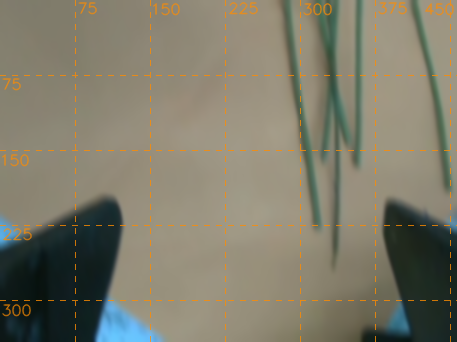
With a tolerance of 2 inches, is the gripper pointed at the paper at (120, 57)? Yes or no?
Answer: No
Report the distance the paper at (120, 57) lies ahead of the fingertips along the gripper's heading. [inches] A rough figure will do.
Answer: 6
